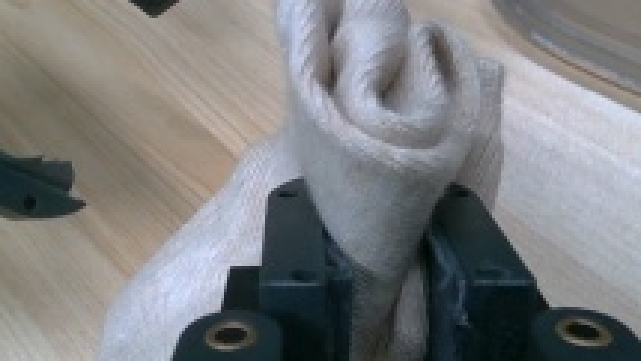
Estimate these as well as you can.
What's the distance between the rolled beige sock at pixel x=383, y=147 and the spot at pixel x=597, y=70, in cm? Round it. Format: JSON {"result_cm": 11}
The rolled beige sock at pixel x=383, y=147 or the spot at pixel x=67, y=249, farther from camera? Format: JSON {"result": "spot at pixel x=67, y=249"}
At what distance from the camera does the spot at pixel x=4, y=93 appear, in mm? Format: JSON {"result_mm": 226}
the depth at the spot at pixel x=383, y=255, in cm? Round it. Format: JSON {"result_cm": 9}
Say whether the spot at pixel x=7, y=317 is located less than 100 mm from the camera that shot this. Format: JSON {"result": false}
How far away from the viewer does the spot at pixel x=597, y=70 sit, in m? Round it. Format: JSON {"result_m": 0.16}
